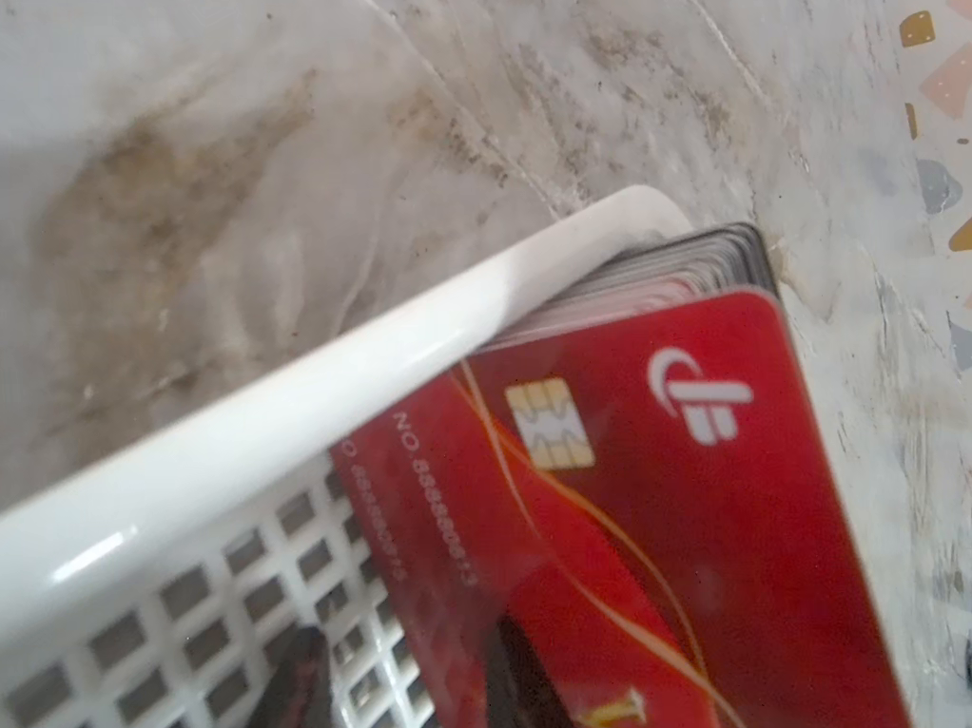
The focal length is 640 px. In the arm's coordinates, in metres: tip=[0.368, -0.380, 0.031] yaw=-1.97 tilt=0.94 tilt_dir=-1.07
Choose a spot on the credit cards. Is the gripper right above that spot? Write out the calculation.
Credit cards: pixel (644, 493)
Spot straight below the gripper: (365, 642)
Gap right in the image: about 0.002 m
Gap up in the image: about 0.024 m
Image right, in the arm's axes = (cos(yaw), sin(yaw)) = (cos(-1.97), sin(-1.97)) = (-0.389, -0.921)
Image up, in the arm's axes = (-sin(yaw), cos(yaw)) = (0.921, -0.389)
Move = gap right * image right + gap up * image up = 0.002 * (-0.389, -0.921) + 0.024 * (0.921, -0.389) = (0.021, -0.011) m
New position = tip + move = (0.368, -0.380) + (0.021, -0.011) = (0.389, -0.391) m
Distance to move = sqrt(0.021^2 + (-0.011)^2) = 0.024 m
Lined up (within 0.02 m)? 0.024 >= 0.02, so no
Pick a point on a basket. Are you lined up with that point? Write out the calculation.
Basket: pixel (197, 431)
Spot straight below the gripper: (365, 642)
Gap right in the image: about -0.046 m
Gap up in the image: about 0.030 m
Image right, in the arm's axes = (cos(yaw), sin(yaw)) = (cos(-1.97), sin(-1.97)) = (-0.389, -0.921)
Image up, in the arm's axes = (-sin(yaw), cos(yaw)) = (0.921, -0.389)
Move = gap right * image right + gap up * image up = -0.046 * (-0.389, -0.921) + 0.030 * (0.921, -0.389) = (0.046, 0.031) m
New position = tip + move = (0.368, -0.380) + (0.046, 0.031) = (0.414, -0.349) m
Distance to move = sqrt(0.046^2 + 0.031^2) = 0.055 m
Lined up (within 0.02 m)? 0.055 >= 0.02, so no
